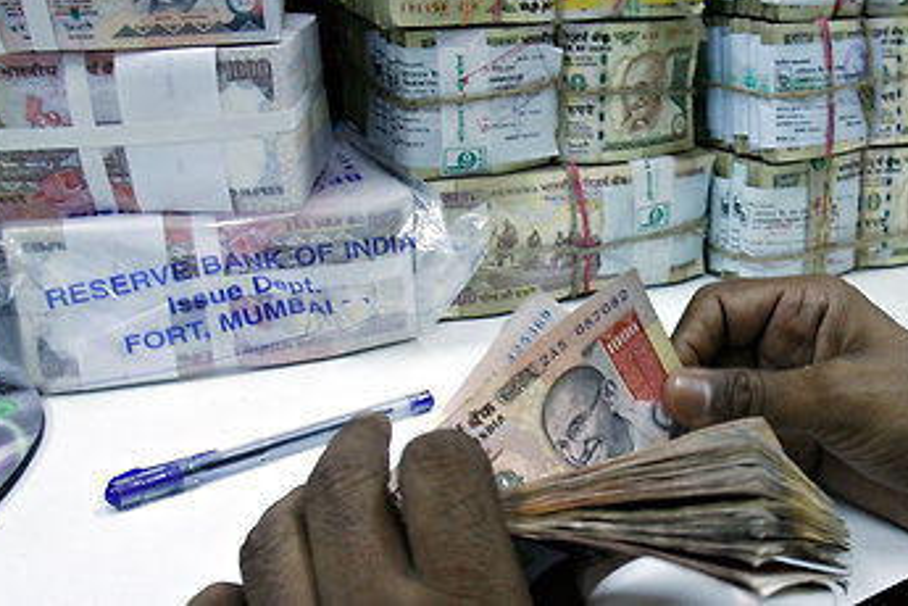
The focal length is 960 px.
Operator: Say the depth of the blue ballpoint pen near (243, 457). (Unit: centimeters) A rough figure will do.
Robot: 36 cm.
